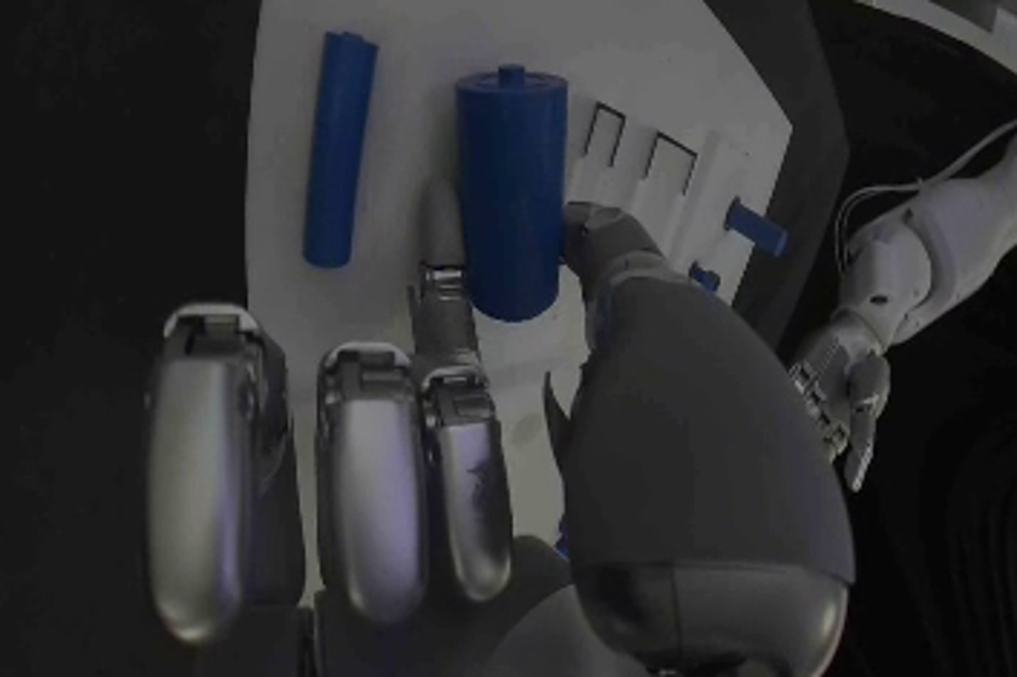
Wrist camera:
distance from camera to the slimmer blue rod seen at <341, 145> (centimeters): 9.2
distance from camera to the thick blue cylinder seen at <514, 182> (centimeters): 10.9
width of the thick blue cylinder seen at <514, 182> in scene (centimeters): 3.3
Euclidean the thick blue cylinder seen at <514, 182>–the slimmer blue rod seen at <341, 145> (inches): 1.9
